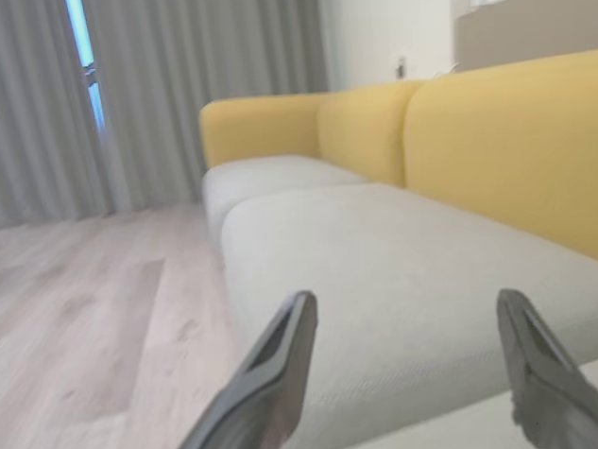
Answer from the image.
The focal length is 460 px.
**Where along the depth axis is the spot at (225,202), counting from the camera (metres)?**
1.598

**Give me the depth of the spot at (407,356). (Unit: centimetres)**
48.2

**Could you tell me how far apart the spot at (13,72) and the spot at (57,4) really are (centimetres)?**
47.0

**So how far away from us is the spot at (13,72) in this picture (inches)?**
123.4

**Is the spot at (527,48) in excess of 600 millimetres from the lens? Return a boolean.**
True

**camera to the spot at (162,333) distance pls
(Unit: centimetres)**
144.0

